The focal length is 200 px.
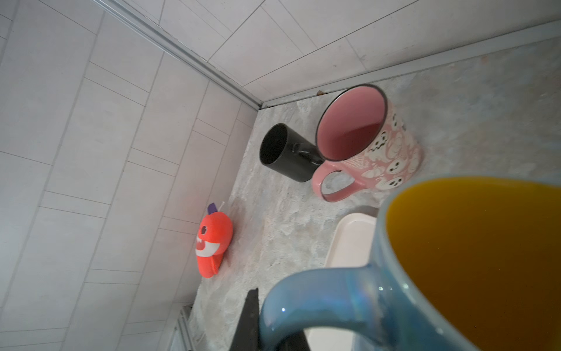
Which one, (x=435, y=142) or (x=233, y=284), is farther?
(x=233, y=284)

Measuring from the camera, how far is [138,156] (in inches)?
22.31

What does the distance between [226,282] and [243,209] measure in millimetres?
190

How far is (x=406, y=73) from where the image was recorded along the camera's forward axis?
31.5cm

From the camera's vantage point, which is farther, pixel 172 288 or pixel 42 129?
pixel 172 288

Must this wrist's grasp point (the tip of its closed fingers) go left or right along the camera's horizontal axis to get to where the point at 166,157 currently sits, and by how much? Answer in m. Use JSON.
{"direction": "left", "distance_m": 0.324}

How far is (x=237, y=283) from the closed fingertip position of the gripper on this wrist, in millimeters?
454

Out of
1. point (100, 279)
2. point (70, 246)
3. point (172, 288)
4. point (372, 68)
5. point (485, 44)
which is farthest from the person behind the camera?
point (172, 288)

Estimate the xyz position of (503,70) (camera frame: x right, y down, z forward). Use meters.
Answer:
(0.268, -0.125, 0.228)

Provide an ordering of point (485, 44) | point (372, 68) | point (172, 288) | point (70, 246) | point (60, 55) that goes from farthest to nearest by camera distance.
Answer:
1. point (172, 288)
2. point (70, 246)
3. point (60, 55)
4. point (372, 68)
5. point (485, 44)

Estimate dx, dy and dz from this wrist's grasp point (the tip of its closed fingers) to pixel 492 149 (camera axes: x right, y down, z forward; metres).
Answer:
(0.243, -0.088, 0.121)

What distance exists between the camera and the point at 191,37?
20.00 inches

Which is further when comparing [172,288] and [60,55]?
[172,288]

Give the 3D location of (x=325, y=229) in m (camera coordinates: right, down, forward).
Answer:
(0.096, 0.072, 0.351)

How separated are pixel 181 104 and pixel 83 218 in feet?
1.286

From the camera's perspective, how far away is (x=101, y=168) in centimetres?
52.7

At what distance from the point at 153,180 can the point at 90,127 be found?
7.49 inches

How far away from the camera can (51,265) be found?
0.505 m

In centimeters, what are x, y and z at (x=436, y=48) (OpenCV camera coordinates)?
(23.5, -18.3, 28.0)

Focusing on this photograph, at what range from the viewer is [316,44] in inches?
14.23

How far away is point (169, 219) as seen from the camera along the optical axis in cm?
63.7

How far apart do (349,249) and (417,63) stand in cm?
29.0

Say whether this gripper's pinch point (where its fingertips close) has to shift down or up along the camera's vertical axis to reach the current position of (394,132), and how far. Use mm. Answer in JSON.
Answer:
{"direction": "up", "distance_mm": 102}

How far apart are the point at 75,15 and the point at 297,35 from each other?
525mm

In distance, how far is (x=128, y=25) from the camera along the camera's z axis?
0.504 metres

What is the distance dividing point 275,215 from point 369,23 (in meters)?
0.363

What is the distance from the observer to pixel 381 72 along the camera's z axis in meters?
0.347
